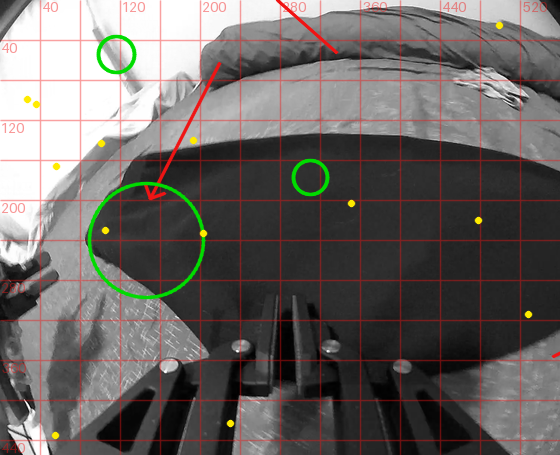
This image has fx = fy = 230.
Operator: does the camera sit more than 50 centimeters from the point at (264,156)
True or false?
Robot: false
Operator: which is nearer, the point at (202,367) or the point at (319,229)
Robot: the point at (202,367)
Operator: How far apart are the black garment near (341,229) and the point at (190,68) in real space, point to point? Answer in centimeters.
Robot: 147.0 centimeters
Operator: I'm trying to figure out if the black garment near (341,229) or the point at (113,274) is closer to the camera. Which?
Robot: the black garment near (341,229)
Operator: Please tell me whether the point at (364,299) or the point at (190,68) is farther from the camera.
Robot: the point at (190,68)
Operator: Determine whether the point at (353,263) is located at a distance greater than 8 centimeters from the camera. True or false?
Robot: true
